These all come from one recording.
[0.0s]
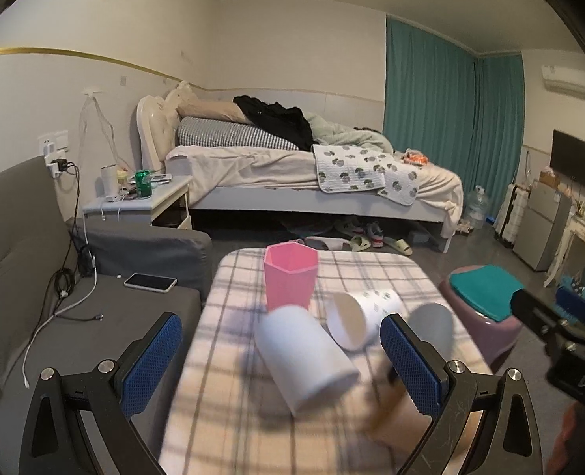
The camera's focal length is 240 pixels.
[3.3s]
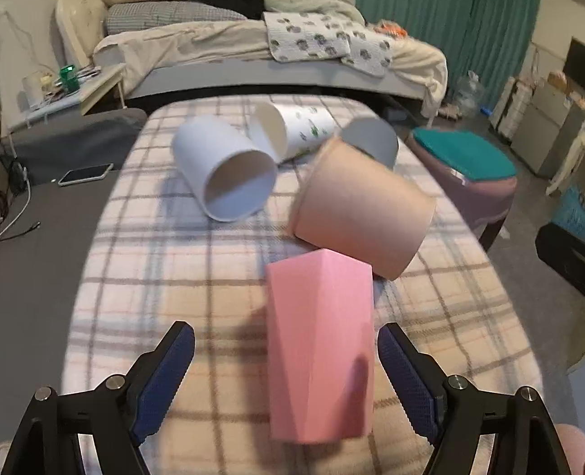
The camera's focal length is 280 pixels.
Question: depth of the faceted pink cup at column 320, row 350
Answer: ~120 mm

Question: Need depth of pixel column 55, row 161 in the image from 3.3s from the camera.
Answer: ~553 mm

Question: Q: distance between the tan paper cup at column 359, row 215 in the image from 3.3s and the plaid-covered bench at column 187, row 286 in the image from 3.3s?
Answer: ~134 mm

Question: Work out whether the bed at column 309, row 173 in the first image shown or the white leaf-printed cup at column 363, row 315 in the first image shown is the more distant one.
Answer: the bed

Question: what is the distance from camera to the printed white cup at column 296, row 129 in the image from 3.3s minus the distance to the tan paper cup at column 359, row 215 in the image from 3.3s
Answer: ~99 mm

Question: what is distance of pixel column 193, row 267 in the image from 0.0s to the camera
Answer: ~651 mm

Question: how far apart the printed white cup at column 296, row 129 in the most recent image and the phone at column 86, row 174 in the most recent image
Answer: ~633 mm

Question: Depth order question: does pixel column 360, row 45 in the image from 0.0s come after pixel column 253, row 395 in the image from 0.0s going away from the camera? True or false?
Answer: true

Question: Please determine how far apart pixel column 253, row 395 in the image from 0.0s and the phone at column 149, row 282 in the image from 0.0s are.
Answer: ~571 mm

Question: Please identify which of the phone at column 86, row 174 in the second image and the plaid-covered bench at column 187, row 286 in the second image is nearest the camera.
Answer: the plaid-covered bench

